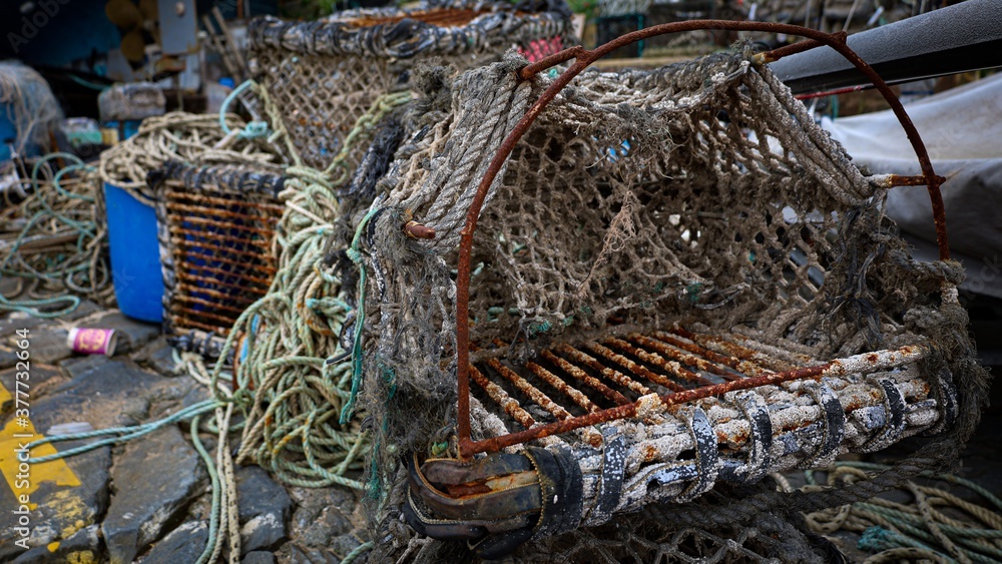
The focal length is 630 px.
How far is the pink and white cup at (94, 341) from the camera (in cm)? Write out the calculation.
Edge pixels: (67, 340), (116, 343)
Actual size ≈ 26.2 cm
Size in pixels = √((116 − 67)² + (343 − 340)²) = 49 px
Distance from the camera = focal length × actual size / size in pixels = 630 × 26.2 / 49 = 336.9 cm
